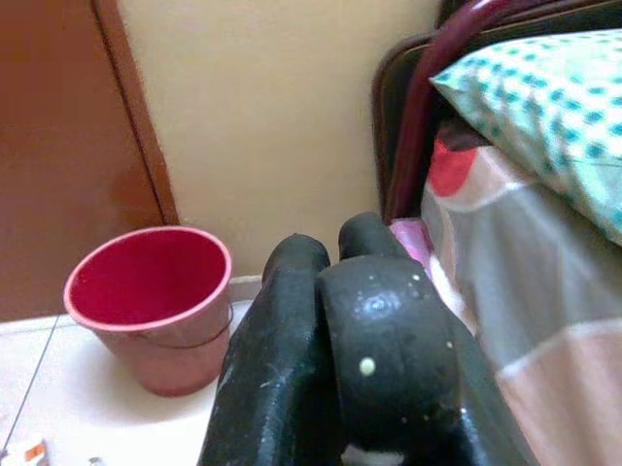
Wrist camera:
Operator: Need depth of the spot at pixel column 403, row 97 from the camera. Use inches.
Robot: 27.3in.
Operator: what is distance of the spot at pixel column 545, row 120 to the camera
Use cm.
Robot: 42.2cm.
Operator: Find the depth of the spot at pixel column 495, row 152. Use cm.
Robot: 52.0cm.
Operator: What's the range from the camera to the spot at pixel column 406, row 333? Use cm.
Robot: 7.0cm.
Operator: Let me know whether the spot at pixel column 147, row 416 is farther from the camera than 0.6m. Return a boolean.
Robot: True
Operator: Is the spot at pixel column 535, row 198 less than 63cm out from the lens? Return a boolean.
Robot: True
